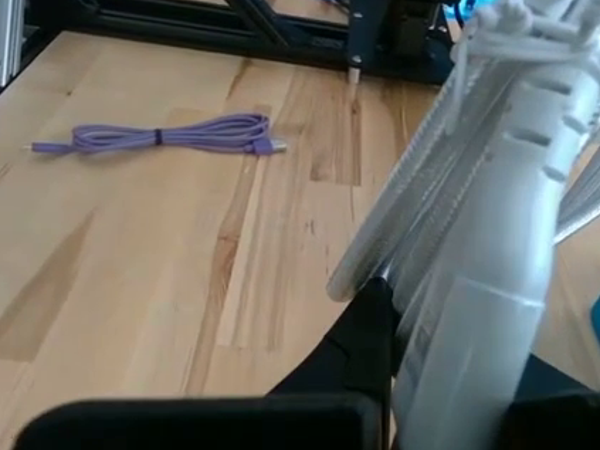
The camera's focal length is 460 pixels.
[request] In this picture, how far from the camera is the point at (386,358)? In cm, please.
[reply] Approx. 6.7 centimeters
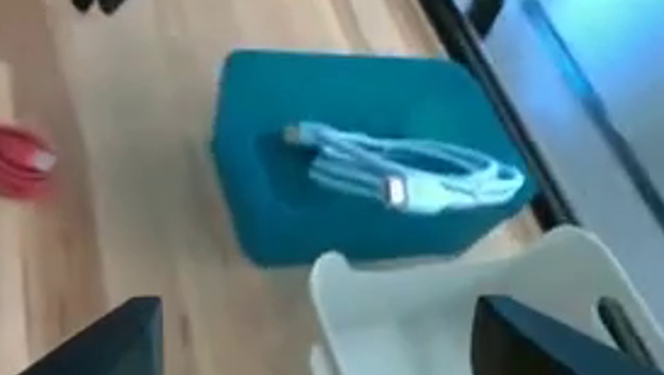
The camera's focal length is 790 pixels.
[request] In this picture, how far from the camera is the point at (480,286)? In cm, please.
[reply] Approx. 47.8 centimeters
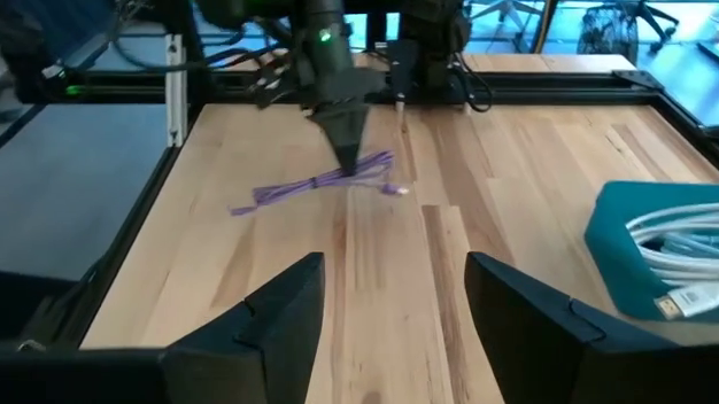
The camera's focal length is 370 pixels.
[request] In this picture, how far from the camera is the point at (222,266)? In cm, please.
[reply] Approx. 37.3 centimeters
